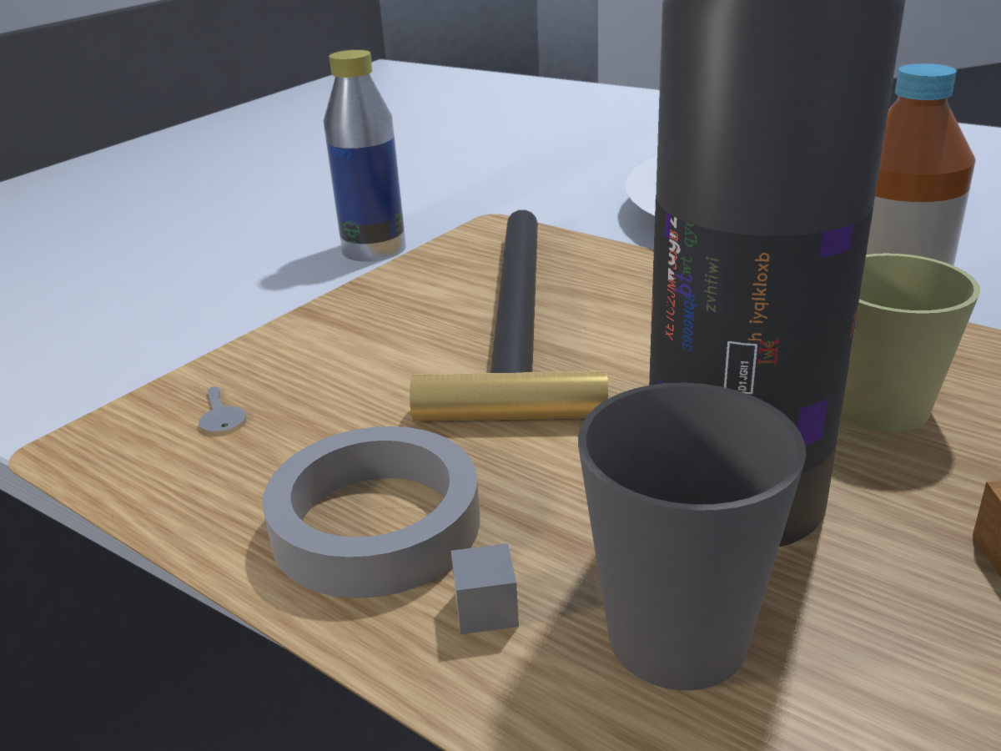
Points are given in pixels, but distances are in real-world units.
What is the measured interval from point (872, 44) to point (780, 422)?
0.137 m

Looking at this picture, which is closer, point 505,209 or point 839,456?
point 839,456

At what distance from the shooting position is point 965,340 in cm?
59.8

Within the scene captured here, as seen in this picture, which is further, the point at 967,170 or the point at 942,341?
the point at 967,170

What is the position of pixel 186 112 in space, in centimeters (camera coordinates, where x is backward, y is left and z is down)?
(-114.2, 37.5, -31.4)

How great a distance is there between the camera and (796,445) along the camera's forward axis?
13.48 inches

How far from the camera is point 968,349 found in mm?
589

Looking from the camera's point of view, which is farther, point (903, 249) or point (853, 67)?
point (903, 249)

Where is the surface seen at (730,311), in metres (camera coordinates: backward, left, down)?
(-0.383, -0.092, -0.026)

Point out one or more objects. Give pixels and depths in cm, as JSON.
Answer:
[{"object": "bottle", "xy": [363, 162], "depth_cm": 71.5}, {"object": "cup", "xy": [683, 553], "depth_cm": 32.6}]

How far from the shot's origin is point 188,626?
136.2 centimetres

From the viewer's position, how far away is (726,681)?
0.376 metres

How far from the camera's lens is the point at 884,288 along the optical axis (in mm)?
536

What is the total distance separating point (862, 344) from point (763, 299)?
0.473ft

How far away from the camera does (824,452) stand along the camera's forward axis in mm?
427

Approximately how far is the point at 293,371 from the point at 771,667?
0.349 meters

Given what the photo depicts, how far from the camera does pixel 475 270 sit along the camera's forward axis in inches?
28.61

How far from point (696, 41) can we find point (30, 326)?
53.7 centimetres
